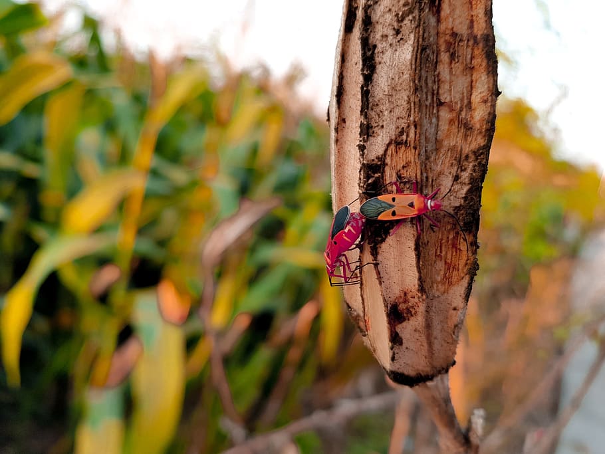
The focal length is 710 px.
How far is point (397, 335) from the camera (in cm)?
11.8
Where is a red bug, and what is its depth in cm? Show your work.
Location: (401, 207)
Edges: (359, 209), (452, 215)
Apparent span = √((452 - 359)² + (215 - 209)²) = 93 px
True span ≈ 1.5 cm
Distance from the camera = focal length · true span / apparent span = 710 · 1.5 / 93 = 11.5 cm
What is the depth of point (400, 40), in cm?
11.3
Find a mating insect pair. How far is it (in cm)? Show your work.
Location: (357, 221)
Edges: (326, 260), (438, 189)
Apparent span = √((438 - 326)² + (260 - 189)²) = 133 px
True span ≈ 2.2 cm
Distance from the camera = focal length · true span / apparent span = 710 · 2.2 / 133 = 11.7 cm
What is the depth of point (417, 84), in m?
0.113
